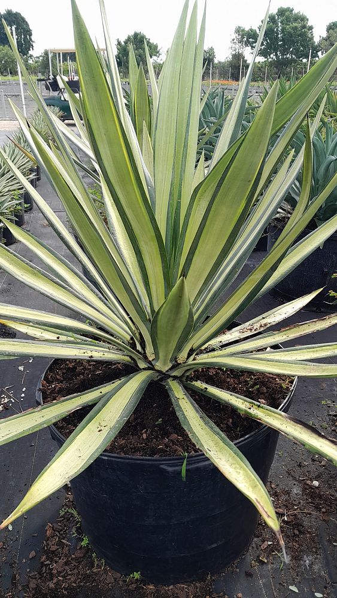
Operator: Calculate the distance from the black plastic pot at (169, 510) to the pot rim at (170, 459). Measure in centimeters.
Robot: 13.4
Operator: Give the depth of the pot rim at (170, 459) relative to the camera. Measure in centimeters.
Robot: 109.3
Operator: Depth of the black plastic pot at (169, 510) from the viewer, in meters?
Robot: 1.154
